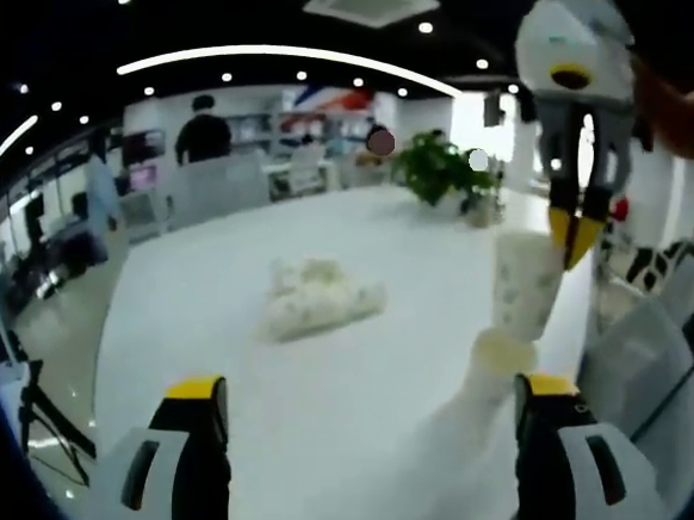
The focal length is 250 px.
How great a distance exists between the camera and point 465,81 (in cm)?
392.9

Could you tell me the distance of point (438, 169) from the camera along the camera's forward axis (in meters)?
0.73

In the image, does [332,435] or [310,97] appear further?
[310,97]

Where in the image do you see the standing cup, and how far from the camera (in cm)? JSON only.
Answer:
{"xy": [501, 353], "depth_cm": 19.5}

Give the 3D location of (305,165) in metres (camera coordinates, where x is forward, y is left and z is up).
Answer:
(2.851, 0.497, 1.123)

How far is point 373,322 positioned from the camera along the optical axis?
0.39m

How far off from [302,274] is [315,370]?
0.16m

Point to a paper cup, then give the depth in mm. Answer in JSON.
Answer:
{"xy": [522, 285], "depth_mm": 153}

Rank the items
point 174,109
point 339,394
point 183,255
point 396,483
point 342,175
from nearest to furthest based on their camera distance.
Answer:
point 396,483
point 339,394
point 183,255
point 342,175
point 174,109

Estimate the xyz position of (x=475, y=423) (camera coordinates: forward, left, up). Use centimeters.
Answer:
(21.1, -13.9, -18.1)

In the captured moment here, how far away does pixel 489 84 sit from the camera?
12.407 ft

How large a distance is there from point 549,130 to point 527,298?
0.416 feet

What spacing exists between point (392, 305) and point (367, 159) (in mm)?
1505

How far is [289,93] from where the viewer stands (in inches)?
177.43

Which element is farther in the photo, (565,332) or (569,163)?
(565,332)

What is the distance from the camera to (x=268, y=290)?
0.48 metres

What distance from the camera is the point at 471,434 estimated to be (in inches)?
7.86

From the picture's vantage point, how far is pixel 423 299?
43.4cm

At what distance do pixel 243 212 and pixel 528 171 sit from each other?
17.772 ft
